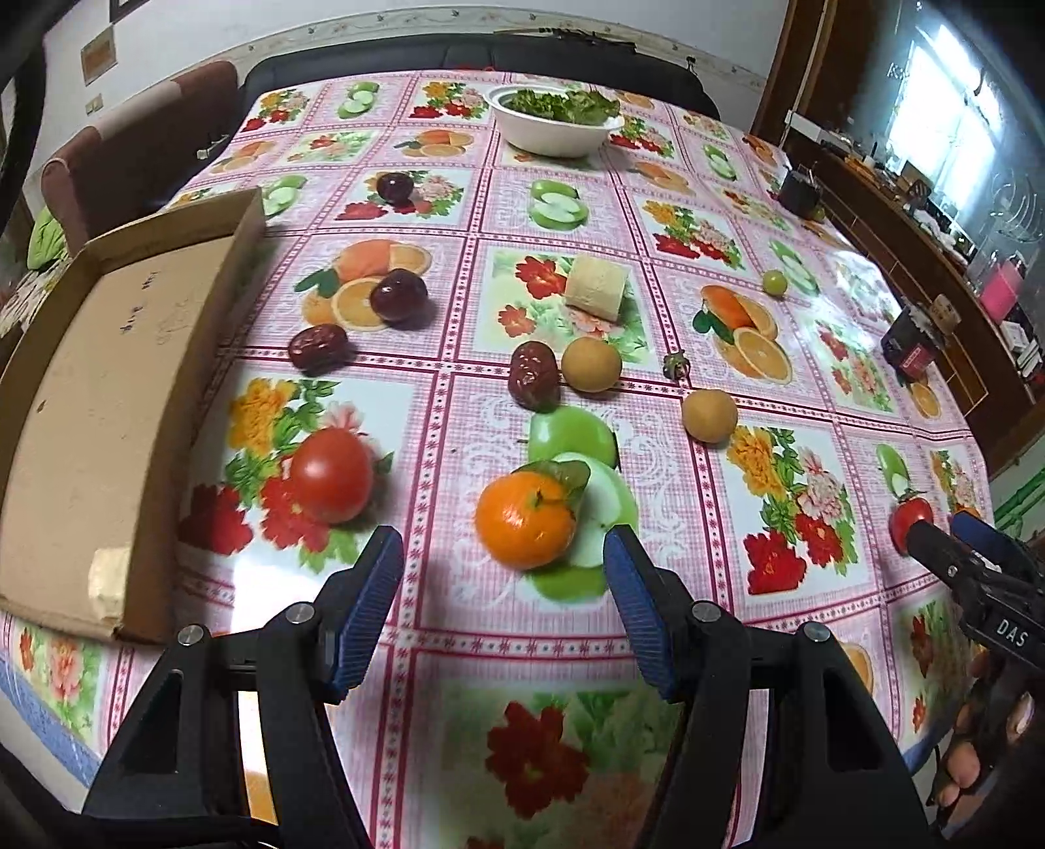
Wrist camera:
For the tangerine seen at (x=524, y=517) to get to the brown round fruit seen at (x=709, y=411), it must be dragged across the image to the right.
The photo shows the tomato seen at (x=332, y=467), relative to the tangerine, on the left.
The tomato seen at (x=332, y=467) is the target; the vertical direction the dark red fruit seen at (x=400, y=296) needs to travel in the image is down.
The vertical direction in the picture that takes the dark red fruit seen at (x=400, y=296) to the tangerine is down.
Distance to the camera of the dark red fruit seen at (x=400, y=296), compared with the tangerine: farther.
